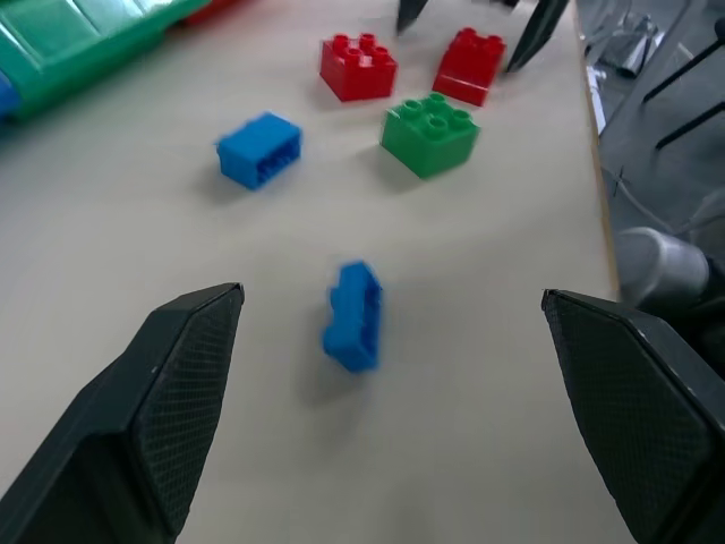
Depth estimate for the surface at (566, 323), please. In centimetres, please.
9.1cm

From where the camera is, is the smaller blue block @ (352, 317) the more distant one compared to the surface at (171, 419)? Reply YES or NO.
YES

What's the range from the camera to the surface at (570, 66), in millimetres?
282mm

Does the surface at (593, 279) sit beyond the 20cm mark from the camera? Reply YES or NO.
NO

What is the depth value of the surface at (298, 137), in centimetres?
19.2cm

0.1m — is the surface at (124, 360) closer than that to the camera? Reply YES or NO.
YES

